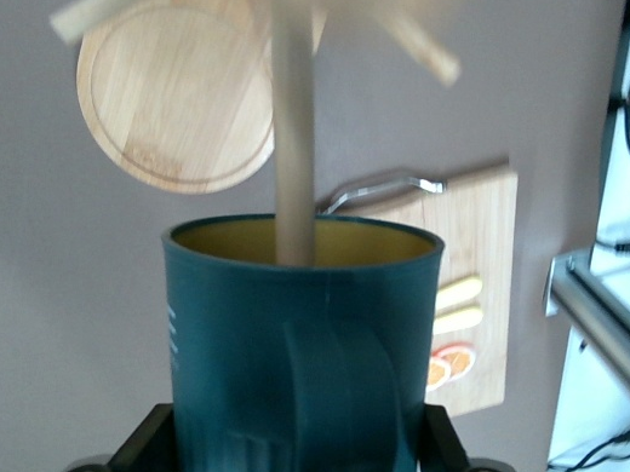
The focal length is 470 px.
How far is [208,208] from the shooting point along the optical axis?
38.2 cm

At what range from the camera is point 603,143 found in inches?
16.28

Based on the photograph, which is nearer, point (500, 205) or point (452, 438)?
point (452, 438)

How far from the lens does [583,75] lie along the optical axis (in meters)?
0.369

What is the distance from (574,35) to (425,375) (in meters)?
0.336

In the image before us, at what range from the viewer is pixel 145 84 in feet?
1.036

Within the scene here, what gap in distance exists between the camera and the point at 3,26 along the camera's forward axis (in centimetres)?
29.3

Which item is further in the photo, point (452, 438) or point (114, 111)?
point (114, 111)

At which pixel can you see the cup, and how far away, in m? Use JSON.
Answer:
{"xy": [302, 364], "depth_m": 0.098}

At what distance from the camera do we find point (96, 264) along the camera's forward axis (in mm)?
392

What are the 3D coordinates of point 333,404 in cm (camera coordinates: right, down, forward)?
(0.4, 3.6, 9.9)

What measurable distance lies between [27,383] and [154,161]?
275 millimetres

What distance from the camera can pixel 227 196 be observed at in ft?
1.240

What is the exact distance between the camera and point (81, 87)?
31.2cm

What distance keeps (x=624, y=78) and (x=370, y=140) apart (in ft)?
0.713

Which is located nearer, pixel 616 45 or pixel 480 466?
pixel 480 466

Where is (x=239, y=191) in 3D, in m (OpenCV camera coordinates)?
(-0.060, -0.035, 0.377)

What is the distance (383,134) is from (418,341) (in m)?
0.279
